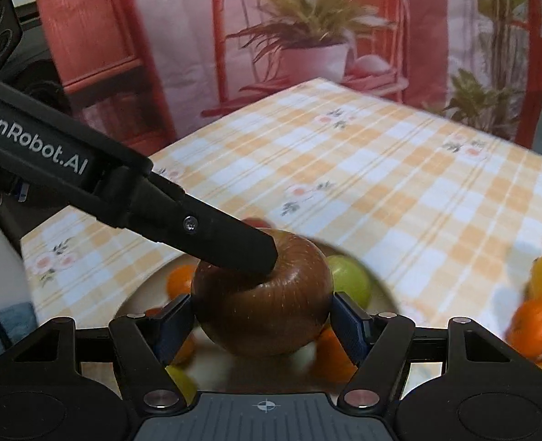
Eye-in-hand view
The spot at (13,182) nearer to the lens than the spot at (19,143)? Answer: no
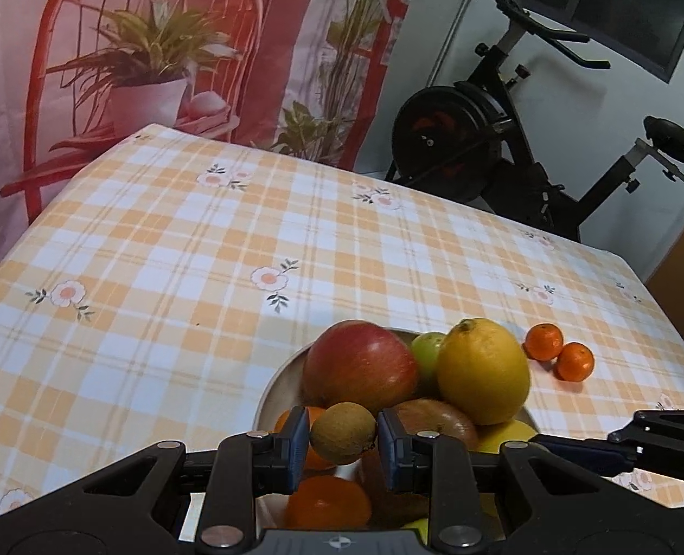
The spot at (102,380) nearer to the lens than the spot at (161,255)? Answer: yes
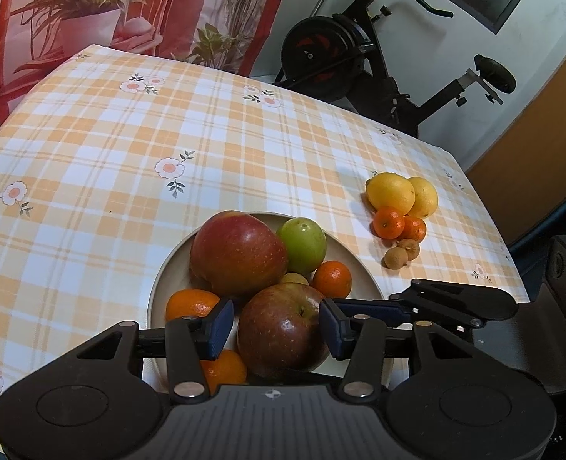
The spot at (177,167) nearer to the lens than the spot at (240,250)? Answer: no
